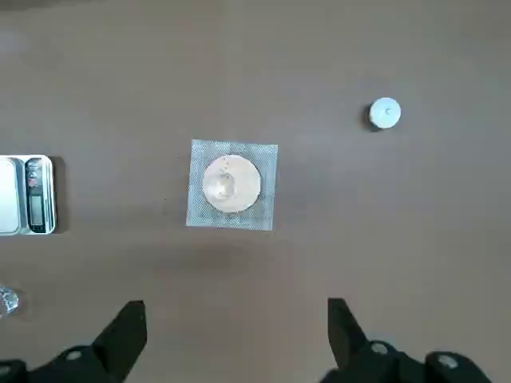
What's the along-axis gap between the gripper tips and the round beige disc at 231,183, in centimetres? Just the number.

28.9

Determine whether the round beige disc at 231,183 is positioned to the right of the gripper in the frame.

no

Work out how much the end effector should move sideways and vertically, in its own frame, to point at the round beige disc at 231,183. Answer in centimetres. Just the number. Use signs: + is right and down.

-2.7, -3.5

